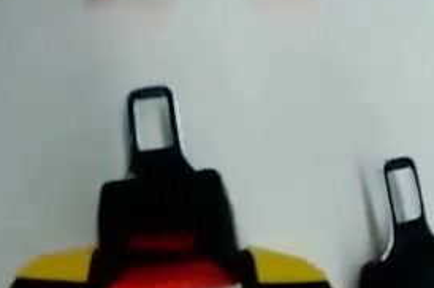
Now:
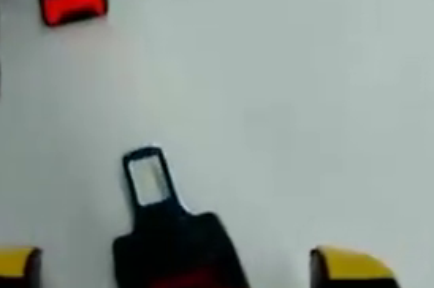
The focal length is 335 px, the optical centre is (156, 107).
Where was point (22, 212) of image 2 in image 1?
[242, 213]
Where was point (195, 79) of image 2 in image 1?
[412, 80]
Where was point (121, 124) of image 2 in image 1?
[352, 116]
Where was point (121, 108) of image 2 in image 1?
[350, 96]
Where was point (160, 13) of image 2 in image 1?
out of view
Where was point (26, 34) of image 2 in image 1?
out of view
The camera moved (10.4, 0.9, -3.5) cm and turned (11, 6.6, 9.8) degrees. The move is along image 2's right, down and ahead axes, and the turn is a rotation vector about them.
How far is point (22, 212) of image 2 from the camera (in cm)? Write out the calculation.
Same point in image 1: (242, 213)
Lens distortion: too large to triangulate
Depth ≈ 16.5 cm
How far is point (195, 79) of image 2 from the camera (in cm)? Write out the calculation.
Same point in image 1: (412, 80)
Lens distortion: too large to triangulate
Depth ≈ 20.7 cm
